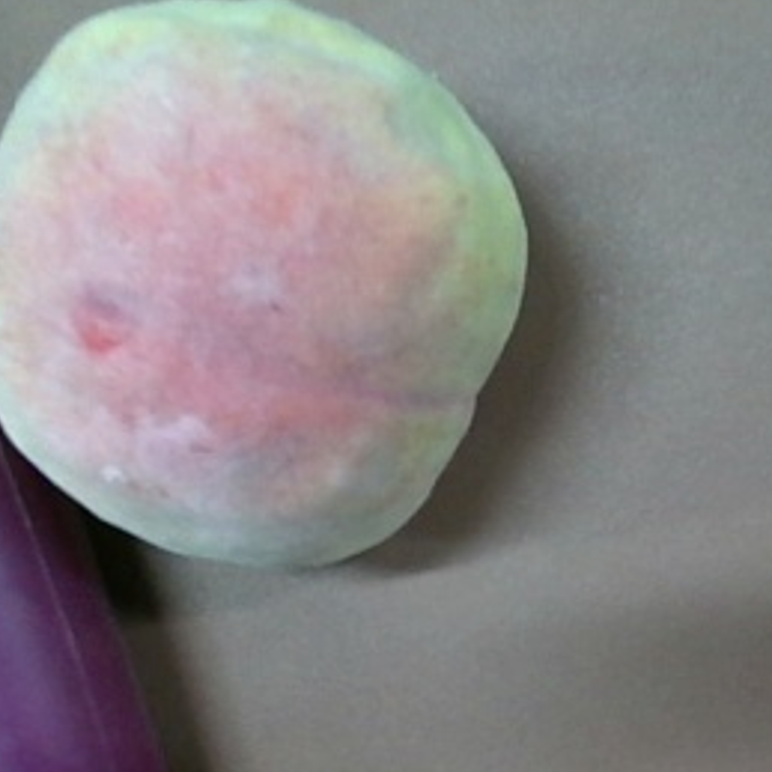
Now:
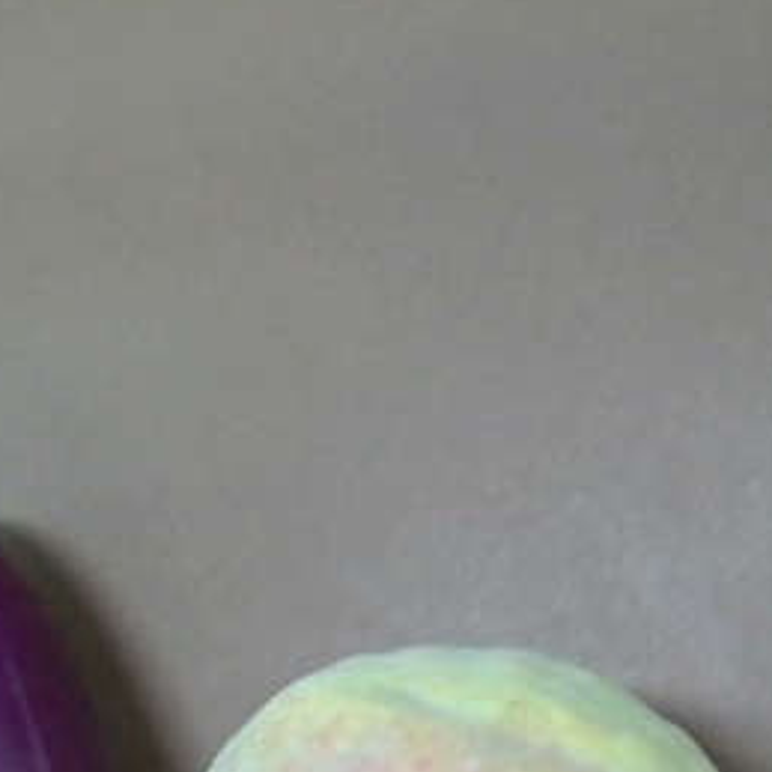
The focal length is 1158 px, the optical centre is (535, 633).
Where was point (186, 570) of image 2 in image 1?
out of view
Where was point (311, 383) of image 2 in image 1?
out of view
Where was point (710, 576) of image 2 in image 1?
out of view
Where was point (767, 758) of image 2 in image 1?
[510, 143]
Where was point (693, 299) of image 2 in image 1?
out of view
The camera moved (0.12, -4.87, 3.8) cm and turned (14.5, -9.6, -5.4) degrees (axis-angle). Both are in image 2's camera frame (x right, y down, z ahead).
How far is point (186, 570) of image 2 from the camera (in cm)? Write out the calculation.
Match in image 1: out of view, so can't triangulate
Depth by eye ~ 20.6 cm
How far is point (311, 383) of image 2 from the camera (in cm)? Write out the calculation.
Match in image 1: out of view, so can't triangulate
Depth by eye ~ 20.3 cm
